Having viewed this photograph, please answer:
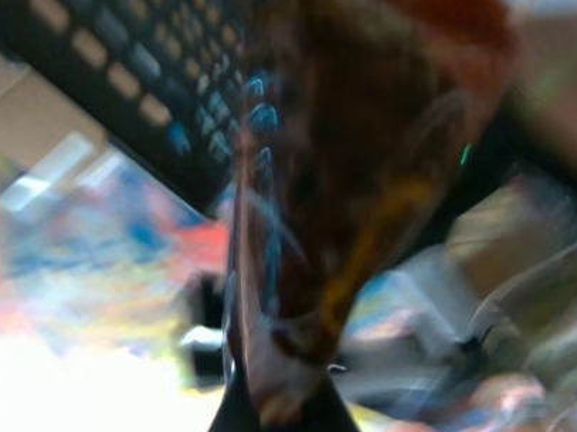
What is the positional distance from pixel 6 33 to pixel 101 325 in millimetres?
1053

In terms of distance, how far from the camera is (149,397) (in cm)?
151.0

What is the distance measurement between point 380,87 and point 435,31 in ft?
0.042

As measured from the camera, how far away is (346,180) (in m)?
0.070

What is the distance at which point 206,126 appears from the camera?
0.424 meters

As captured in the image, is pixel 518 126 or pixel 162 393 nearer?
pixel 518 126

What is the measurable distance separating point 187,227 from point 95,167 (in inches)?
10.45

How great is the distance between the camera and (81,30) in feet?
1.081

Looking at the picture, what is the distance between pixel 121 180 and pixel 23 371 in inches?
27.26

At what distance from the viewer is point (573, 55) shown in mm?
258

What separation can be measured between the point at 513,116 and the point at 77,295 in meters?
1.068

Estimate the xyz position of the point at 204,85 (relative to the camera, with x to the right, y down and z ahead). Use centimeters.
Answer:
(-7.3, -11.3, 39.9)

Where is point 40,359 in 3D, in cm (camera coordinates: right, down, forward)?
(-68.3, 39.4, 122.3)

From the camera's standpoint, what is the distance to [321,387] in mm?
76

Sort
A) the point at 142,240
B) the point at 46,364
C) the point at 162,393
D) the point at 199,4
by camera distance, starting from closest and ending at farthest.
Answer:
the point at 199,4
the point at 142,240
the point at 46,364
the point at 162,393

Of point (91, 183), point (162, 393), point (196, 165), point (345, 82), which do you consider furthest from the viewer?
point (162, 393)

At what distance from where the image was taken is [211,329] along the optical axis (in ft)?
1.246

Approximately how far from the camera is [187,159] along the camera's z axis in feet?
1.425

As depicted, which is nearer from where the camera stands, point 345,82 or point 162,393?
point 345,82

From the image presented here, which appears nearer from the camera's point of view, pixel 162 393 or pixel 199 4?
pixel 199 4

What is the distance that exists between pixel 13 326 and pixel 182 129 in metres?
0.986

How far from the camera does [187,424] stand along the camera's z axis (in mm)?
1704

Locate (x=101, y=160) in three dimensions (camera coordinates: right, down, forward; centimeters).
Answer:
(-38.0, -11.2, 91.7)
